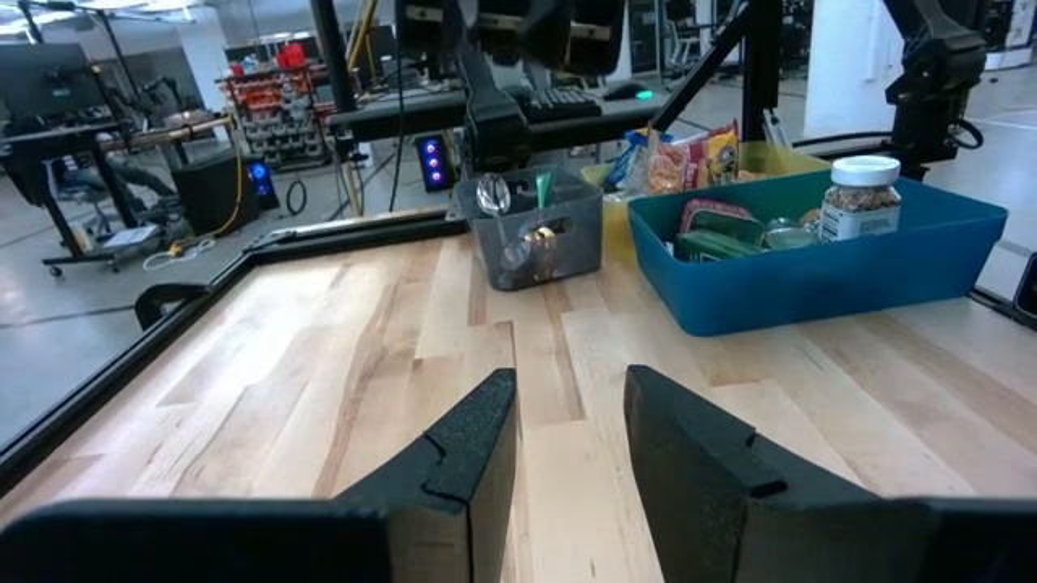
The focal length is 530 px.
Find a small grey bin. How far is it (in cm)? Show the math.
Position in the image: (527, 259)
Edge pixels: (476, 238), (602, 212)
Size in pixels = √((602 − 476)² + (238 − 212)²) = 129 px
Real size ≈ 12.8 cm
Depth = focal length × real size / size in pixels = 530 × 12.8 / 129 = 52.6 cm
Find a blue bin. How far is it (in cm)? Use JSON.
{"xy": [913, 266], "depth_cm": 39.4}
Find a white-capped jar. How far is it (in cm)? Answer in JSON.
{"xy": [862, 196], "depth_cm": 39.8}
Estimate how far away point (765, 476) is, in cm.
6.2
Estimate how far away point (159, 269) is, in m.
3.645
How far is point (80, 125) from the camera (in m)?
3.583
